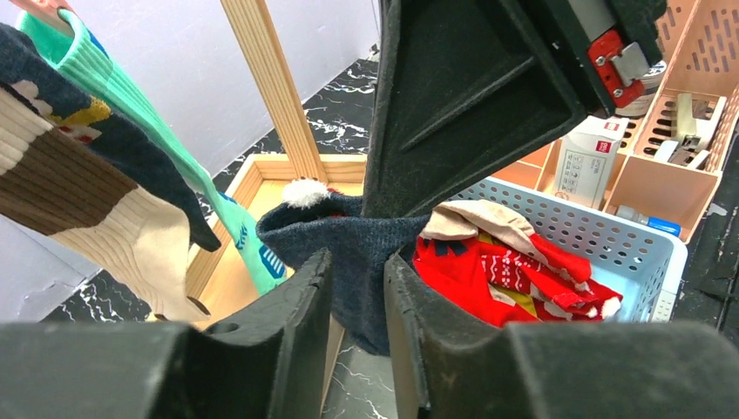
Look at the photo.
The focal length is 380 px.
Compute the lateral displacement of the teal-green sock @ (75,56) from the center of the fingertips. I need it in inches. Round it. 7 in to the left
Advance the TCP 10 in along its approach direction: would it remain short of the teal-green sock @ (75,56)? no
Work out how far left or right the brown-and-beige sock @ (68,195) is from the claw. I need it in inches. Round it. 7 in to the left
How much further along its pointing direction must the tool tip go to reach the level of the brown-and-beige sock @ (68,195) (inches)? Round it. around 3 in
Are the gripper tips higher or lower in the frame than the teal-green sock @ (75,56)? lower
